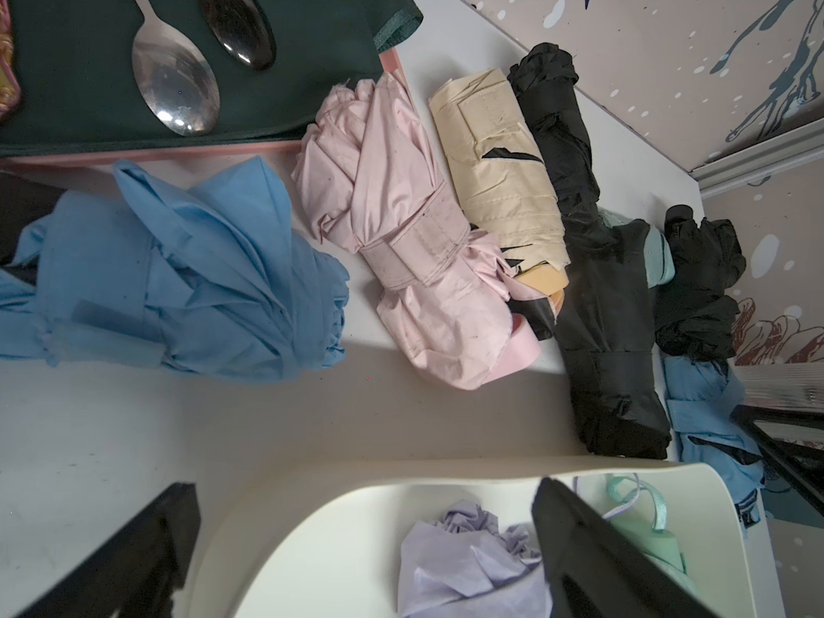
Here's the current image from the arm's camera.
wrist-cam gripper alignment to the pink tray at (x=87, y=156): Left: 122 mm, up: 69 mm
side offset from the fingertips to the crumpled blue umbrella at (x=174, y=282): Left: 67 mm
tool tip to the black spoon at (x=238, y=27) along axis: 186 mm
tool-frame planar fingertip move to the pink umbrella at (x=409, y=244): Right: 22 mm, up: 27 mm
the cream umbrella at (x=497, y=168) above/below tool axis (wrist cam): Up: 49 mm
sideways and up-down end effector shift to the dark green cloth at (x=87, y=96): Left: 128 mm, up: 91 mm
TCP to the cream umbrella at (x=497, y=168) along tool axis: 205 mm
